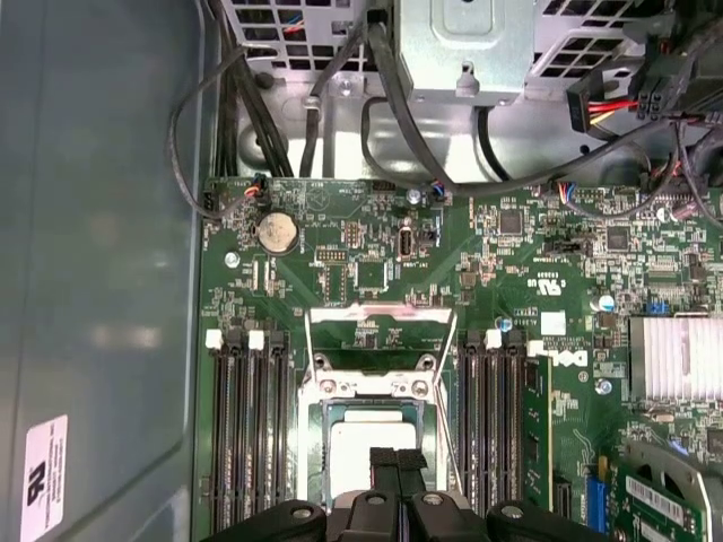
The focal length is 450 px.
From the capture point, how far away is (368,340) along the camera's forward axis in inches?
9.11

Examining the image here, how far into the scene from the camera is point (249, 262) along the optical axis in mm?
233

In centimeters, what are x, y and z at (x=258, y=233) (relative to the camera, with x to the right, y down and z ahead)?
(-5.2, -2.3, 22.8)

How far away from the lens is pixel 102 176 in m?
0.15

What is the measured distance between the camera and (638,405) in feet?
0.76

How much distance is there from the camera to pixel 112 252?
153 mm

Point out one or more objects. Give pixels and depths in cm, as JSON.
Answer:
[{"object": "case wall", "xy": [103, 283], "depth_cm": 14.8}, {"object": "cpu cover", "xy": [379, 313], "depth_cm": 23.2}]

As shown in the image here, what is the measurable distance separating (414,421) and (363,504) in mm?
126

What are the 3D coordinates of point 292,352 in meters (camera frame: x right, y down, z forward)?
(-0.035, 0.039, 0.231)

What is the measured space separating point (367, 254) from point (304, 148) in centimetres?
7.3

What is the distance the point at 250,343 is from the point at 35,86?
13.0cm

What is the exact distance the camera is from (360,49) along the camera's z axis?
22.2 cm

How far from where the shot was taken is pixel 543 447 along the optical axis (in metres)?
0.20

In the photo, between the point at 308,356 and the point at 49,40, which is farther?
the point at 308,356

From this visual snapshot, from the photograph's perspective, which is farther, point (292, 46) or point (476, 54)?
point (292, 46)

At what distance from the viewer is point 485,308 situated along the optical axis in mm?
234

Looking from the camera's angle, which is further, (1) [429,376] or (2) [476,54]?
(1) [429,376]

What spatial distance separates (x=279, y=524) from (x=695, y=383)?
0.755 feet
